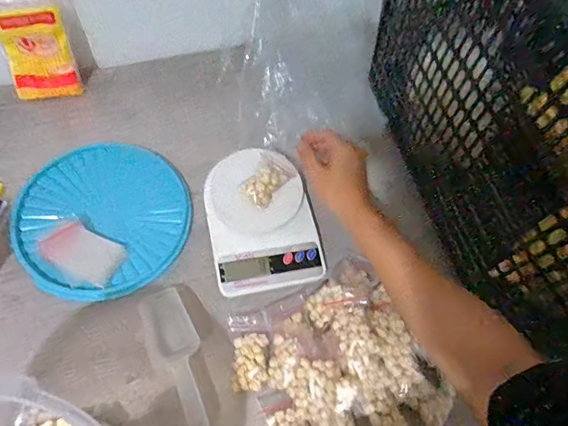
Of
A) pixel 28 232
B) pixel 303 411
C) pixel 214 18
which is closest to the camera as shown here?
pixel 303 411

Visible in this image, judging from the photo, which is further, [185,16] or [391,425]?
[185,16]

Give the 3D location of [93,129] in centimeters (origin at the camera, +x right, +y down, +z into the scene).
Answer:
(-29.2, -12.8, 60.1)

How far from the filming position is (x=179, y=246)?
0.488m

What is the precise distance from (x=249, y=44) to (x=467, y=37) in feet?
0.941

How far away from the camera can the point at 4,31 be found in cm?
48.8

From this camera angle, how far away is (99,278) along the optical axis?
0.456 meters

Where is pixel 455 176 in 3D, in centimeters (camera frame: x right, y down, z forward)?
(17.1, -3.6, 41.7)

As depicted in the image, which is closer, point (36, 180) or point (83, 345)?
point (83, 345)

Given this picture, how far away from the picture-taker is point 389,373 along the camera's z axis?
1.427ft

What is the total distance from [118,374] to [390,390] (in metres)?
0.289

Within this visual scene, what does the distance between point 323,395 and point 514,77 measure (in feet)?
1.083

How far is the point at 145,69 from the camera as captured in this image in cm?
58.7

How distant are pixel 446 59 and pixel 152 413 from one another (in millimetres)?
466

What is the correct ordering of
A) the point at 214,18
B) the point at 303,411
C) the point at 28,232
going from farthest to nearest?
1. the point at 214,18
2. the point at 28,232
3. the point at 303,411

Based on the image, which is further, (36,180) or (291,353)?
(36,180)

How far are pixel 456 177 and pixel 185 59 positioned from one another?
40.2 cm

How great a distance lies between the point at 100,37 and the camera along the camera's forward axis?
1.831 ft

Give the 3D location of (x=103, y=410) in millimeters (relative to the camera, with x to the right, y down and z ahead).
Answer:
(-186, 203, 404)

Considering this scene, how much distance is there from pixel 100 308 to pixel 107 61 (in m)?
0.357

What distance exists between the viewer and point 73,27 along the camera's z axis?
540 mm

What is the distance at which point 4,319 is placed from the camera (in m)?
0.423

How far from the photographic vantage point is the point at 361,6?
2.118ft
